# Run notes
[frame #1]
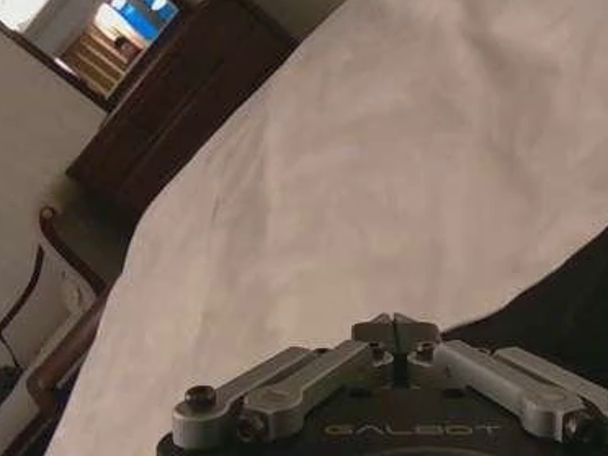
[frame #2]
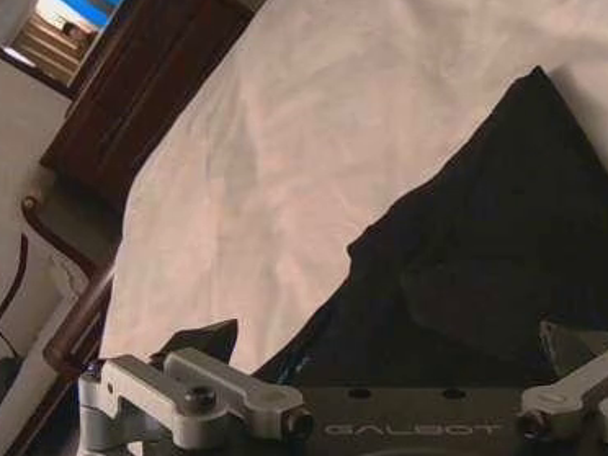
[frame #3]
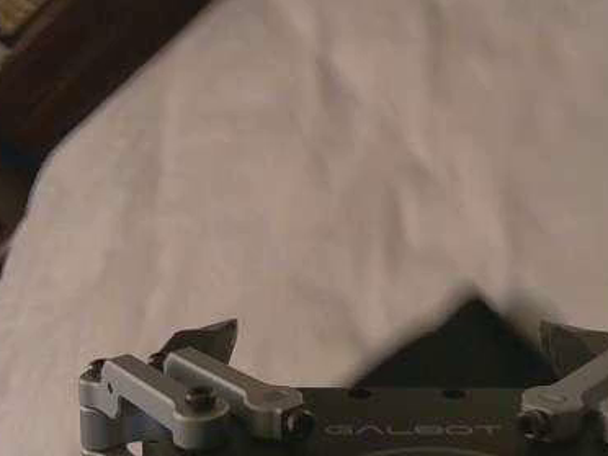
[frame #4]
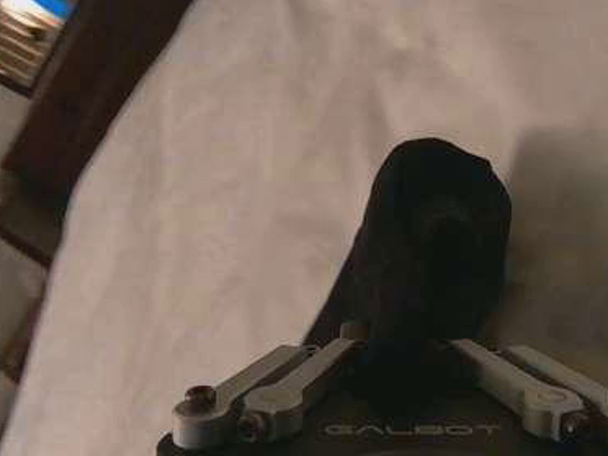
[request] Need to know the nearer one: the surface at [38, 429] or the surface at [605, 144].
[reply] The surface at [605, 144].
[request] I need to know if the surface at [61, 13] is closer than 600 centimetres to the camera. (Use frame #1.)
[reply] Yes.
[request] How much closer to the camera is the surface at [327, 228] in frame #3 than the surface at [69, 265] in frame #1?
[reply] 235 centimetres.
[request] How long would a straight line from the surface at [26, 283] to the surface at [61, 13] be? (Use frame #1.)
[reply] 145 centimetres.
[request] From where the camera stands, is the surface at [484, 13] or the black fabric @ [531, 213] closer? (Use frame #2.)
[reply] The black fabric @ [531, 213].
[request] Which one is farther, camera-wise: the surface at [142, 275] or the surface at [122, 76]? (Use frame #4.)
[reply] The surface at [122, 76].
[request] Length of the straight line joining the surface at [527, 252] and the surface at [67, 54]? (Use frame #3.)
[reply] 293 centimetres.
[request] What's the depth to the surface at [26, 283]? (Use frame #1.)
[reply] 362 centimetres.
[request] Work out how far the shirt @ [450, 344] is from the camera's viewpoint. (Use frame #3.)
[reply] 35 centimetres.
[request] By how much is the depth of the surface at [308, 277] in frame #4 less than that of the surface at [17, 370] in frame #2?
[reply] 332 centimetres.
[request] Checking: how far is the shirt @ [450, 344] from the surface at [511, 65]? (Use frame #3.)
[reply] 23 centimetres.
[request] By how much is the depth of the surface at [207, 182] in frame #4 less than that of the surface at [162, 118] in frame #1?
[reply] 228 centimetres.
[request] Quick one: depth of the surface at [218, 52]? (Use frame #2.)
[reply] 296 centimetres.
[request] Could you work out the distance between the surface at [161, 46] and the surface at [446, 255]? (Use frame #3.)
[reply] 281 centimetres.
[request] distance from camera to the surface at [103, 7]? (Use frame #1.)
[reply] 313 centimetres.
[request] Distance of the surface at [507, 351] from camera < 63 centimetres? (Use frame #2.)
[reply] Yes.
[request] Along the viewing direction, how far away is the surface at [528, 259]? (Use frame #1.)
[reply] 33 centimetres.
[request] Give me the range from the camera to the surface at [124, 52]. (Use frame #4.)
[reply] 290 centimetres.
